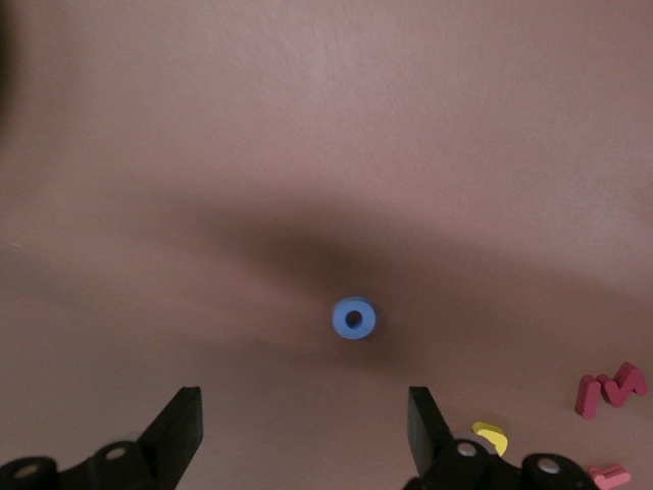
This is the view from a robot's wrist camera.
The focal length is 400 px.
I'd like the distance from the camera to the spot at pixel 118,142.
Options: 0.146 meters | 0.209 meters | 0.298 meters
0.209 meters
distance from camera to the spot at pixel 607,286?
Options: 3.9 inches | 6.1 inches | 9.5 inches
9.5 inches
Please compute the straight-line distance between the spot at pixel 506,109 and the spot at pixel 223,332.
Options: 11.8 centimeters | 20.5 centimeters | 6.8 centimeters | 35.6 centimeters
20.5 centimeters
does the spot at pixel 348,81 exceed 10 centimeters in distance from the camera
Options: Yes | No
Yes
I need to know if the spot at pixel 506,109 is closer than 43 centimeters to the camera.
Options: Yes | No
Yes
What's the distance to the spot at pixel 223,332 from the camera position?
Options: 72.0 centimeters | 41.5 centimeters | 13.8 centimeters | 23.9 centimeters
23.9 centimeters
